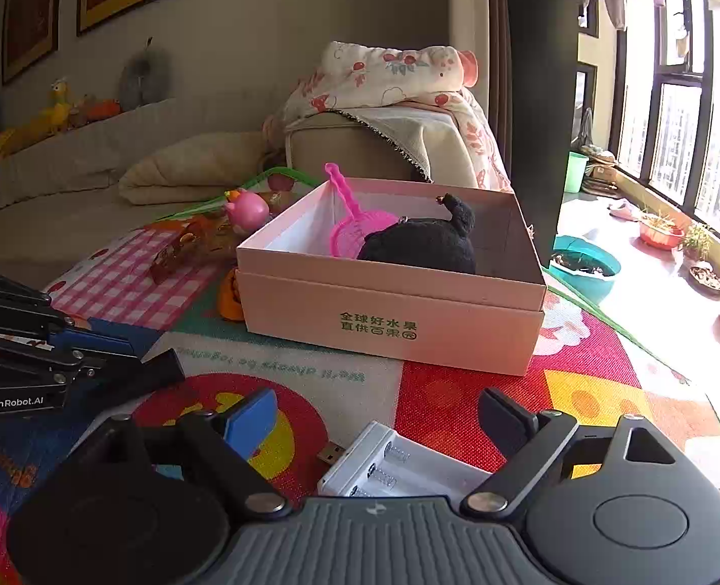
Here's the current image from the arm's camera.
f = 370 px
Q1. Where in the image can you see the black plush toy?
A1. column 429, row 242

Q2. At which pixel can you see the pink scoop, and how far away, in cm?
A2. column 352, row 229, 32.4 centimeters

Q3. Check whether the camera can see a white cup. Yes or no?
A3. no

